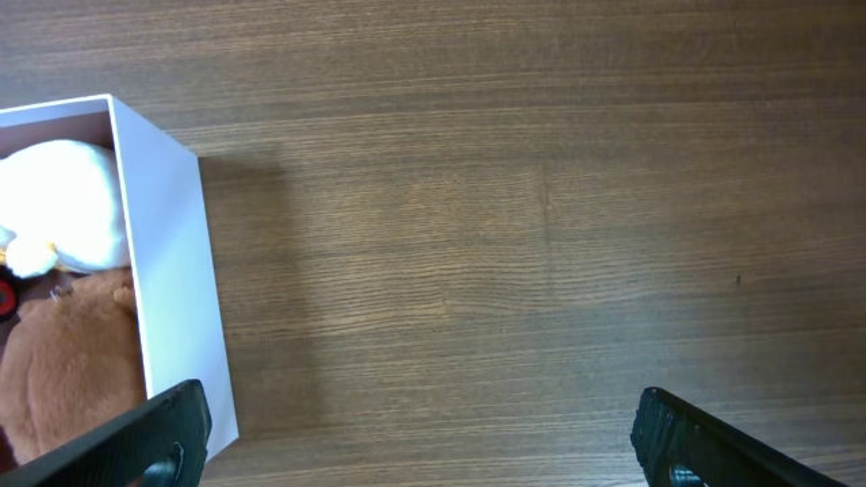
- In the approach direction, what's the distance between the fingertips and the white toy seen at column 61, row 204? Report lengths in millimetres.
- 134 millimetres forward.
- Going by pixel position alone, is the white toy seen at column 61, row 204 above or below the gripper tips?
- The white toy seen at column 61, row 204 appears above the gripper tips in the photo.
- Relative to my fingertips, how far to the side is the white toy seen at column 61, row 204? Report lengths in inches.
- About 7.3 inches to the left.
